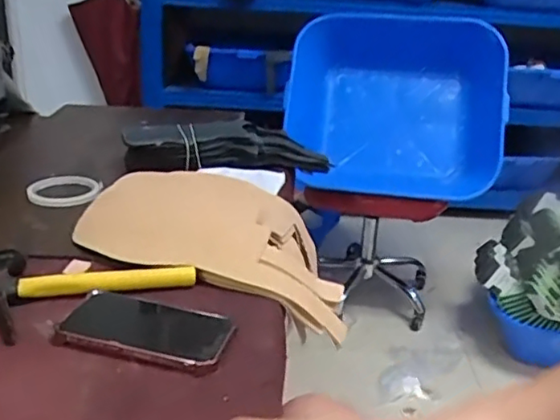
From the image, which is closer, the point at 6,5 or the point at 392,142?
the point at 392,142

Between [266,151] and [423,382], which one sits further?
[423,382]

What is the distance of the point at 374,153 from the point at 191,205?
1122 mm

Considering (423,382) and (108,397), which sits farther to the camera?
(423,382)

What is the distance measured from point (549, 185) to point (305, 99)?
49.82 inches

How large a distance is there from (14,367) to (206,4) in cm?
195.8

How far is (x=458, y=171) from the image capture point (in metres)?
1.702

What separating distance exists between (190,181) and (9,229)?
22.4 cm

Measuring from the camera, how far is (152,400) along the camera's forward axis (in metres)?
0.494

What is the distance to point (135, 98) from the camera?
9.421 feet

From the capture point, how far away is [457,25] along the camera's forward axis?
1825 millimetres

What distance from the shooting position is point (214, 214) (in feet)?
2.415

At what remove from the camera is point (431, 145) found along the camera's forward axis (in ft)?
5.763

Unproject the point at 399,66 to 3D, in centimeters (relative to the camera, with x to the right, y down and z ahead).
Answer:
(35.9, -43.1, 183.4)

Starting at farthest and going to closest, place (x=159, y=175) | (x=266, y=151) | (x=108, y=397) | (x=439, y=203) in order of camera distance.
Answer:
(x=439, y=203)
(x=266, y=151)
(x=159, y=175)
(x=108, y=397)

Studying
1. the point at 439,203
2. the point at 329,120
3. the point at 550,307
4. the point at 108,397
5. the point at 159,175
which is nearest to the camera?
the point at 108,397

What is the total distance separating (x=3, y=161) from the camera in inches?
36.97

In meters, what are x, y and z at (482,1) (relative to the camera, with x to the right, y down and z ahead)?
(0.711, -0.734, 2.138)

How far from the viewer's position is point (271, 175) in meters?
0.934

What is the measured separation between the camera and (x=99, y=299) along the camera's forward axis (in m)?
0.600

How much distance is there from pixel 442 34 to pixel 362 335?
3.015 feet

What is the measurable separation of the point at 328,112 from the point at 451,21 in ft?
1.524

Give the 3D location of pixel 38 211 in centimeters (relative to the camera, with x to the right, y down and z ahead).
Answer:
(-30.3, 0.2, 78.8)
